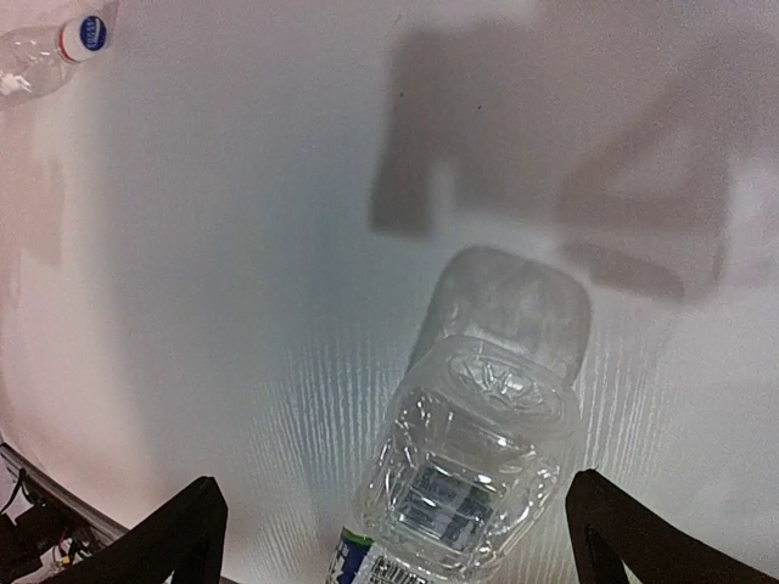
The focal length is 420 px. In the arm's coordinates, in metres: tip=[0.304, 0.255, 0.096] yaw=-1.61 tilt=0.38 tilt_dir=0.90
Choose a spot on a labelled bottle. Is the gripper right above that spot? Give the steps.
Labelled bottle: pixel (477, 449)
Spot straight below the gripper: (457, 368)
Error right in the image ≈ 0.012 m
Error up in the image ≈ -0.042 m
Image right, in the arm's axes = (cos(yaw), sin(yaw)) = (cos(-1.61), sin(-1.61)) = (-0.039, -0.999)
Image up, in the arm's axes = (-sin(yaw), cos(yaw)) = (0.999, -0.039)
Move = error right × image right + error up × image up = 0.012 × (-0.039, -0.999) + (-0.042) × (0.999, -0.039) = (-0.042, -0.010) m
New position = tip + move = (0.304, 0.255) + (-0.042, -0.010) = (0.262, 0.245) m
Distance to move = √((-0.042)² + (-0.010)²) = 0.043 m
Lined up (within 0.02 m)? 0.043 ≥ 0.02, so no
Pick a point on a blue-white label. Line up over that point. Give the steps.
Blue-white label: pixel (93, 33)
Spot straight below the gripper: (457, 368)
Error right in the image ≈ -0.217 m
Error up in the image ≈ 0.197 m
Image right, in the arm's axes = (cos(yaw), sin(yaw)) = (cos(-1.61), sin(-1.61)) = (-0.039, -0.999)
Image up, in the arm's axes = (-sin(yaw), cos(yaw)) = (0.999, -0.039)
Move = error right × image right + error up × image up = -0.217 × (-0.039, -0.999) + 0.197 × (0.999, -0.039) = (0.205, 0.209) m
New position = tip + move = (0.304, 0.255) + (0.205, 0.209) = (0.509, 0.464) m
Distance to move = √(0.205² + 0.209²) = 0.293 m
Already lined up (within 0.02 m)? 0.293 ≥ 0.02, so no
